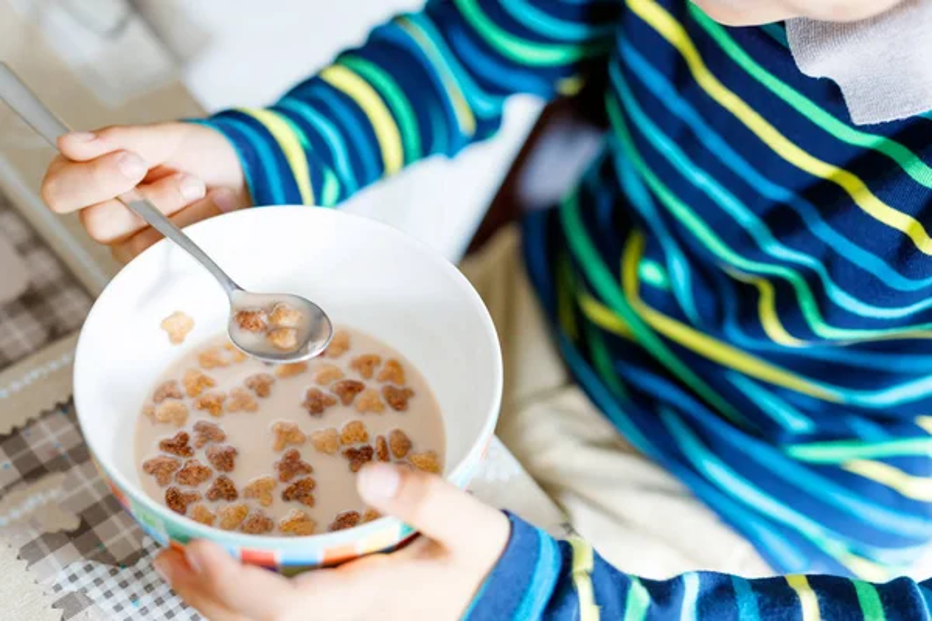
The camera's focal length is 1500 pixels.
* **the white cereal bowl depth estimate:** 60.6 cm.
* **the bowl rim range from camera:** 48.9 cm.
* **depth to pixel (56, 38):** 71.3 cm.
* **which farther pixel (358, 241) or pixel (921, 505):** Pixel (921, 505).
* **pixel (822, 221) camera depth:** 64.5 cm.
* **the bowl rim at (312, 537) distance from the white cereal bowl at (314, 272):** 14.8 cm.
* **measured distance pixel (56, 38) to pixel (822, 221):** 36.6 cm.
